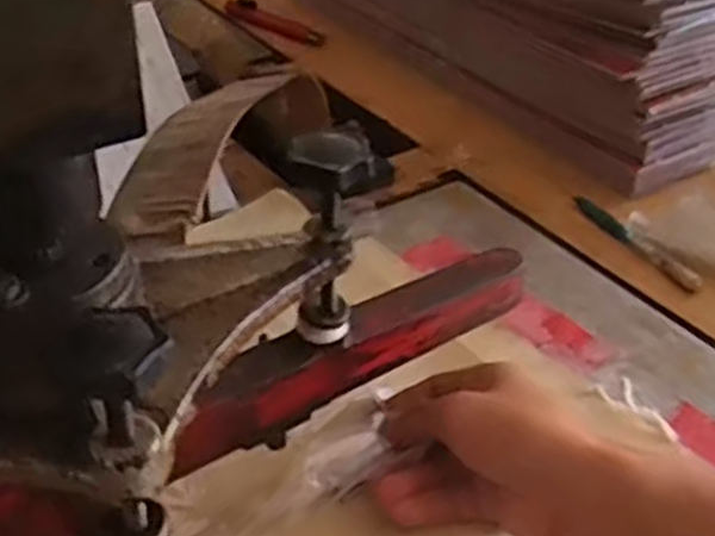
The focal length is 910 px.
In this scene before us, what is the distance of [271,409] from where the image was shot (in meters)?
0.420

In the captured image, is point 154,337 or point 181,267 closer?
point 154,337

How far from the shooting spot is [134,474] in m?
0.292

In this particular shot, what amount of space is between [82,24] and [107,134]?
3.6 cm

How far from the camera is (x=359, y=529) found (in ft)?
1.513

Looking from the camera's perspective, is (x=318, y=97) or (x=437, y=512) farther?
(x=318, y=97)

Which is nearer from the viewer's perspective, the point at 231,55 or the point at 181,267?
the point at 181,267

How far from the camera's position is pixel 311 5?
42.76 inches

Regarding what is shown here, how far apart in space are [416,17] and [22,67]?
2.391 feet

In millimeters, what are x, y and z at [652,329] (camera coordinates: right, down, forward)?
(196, 41, 595)

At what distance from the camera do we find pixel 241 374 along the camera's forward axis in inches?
16.31

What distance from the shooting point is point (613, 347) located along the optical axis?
0.580m

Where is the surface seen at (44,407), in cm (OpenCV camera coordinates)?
(-10.3, 4.6, 31.3)

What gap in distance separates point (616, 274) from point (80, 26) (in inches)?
18.94

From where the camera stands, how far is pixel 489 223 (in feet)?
2.292

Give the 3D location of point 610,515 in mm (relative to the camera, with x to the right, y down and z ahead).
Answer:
(112, 109, 402)

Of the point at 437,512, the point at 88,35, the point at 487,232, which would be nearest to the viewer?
the point at 88,35

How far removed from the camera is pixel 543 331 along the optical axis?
1.932 ft

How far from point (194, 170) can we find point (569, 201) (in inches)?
14.07

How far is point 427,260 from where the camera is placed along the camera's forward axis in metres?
0.654

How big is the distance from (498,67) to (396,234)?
260mm

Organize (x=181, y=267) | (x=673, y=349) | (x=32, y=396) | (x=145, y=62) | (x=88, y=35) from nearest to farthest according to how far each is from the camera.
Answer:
(x=88, y=35)
(x=32, y=396)
(x=181, y=267)
(x=673, y=349)
(x=145, y=62)

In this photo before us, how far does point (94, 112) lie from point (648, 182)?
0.581 metres
